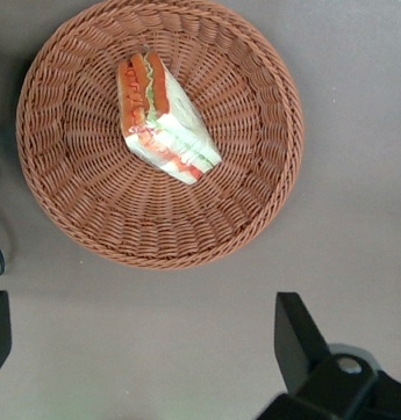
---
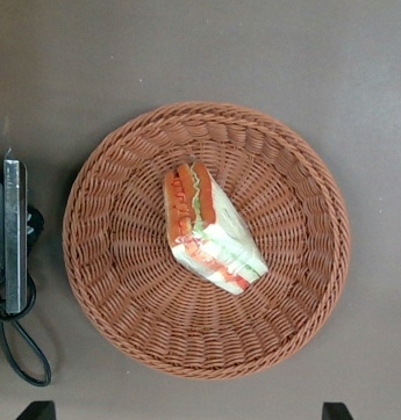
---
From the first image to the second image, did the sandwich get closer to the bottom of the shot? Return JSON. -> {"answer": "yes"}
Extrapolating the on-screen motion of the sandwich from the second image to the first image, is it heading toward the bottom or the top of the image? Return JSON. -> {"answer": "the top"}
